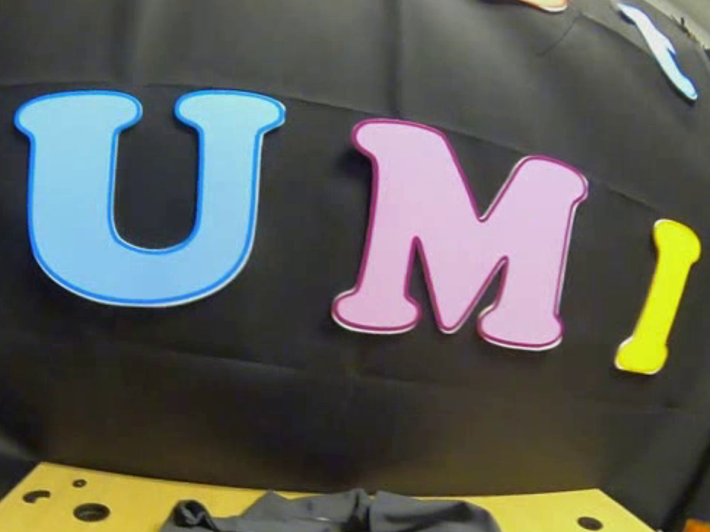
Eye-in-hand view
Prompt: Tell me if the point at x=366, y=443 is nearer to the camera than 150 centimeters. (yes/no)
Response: Yes

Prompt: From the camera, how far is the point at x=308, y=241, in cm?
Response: 56.4 centimeters

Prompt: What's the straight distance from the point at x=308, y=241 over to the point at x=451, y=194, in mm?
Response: 194 millimeters

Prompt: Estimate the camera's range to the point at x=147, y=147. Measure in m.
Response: 0.508 meters

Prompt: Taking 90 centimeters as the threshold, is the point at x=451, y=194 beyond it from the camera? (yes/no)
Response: No

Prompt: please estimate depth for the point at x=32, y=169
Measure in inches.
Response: 18.6 inches

